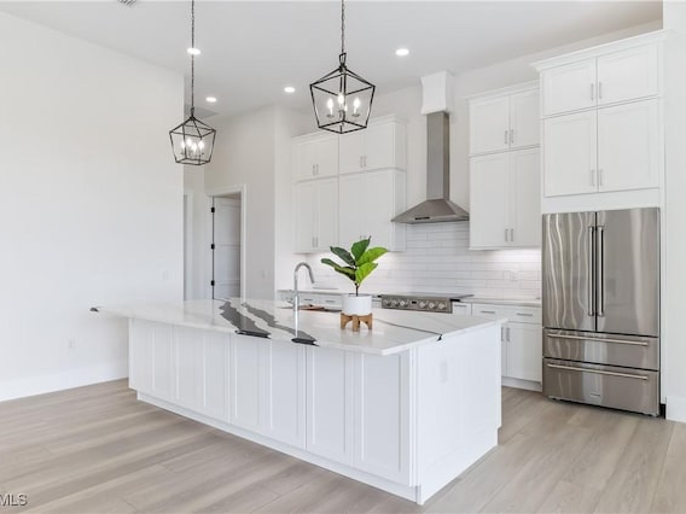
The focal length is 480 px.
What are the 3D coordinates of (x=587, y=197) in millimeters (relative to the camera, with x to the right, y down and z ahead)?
(2078, -509, 4138)

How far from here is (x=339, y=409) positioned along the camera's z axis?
2.65 metres

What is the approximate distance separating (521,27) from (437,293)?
279 centimetres

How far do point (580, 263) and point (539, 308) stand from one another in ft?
1.95

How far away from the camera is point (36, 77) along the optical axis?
14.3 feet

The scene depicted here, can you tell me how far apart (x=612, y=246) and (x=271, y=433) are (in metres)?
3.06

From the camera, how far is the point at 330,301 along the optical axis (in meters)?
6.01

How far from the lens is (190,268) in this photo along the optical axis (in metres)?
7.57

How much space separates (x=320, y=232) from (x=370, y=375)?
4.06 m

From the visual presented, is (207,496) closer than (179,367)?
Yes

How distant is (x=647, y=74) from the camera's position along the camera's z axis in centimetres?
389

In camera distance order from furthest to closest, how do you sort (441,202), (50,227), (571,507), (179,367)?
(441,202), (50,227), (179,367), (571,507)

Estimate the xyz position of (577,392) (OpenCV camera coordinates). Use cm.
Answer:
(198, 115, 411)

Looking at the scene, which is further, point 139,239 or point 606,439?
point 139,239

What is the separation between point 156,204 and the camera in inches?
210

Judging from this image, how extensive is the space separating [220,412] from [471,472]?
170cm

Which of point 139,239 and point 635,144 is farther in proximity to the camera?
point 139,239

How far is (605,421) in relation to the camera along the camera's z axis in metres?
3.72

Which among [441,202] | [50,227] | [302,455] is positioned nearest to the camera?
[302,455]

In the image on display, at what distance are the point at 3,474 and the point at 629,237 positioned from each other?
4.65m

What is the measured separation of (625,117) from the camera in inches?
157

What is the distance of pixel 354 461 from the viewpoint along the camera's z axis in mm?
2593

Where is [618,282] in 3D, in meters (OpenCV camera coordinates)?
(2.22, 0.21, 3.93)
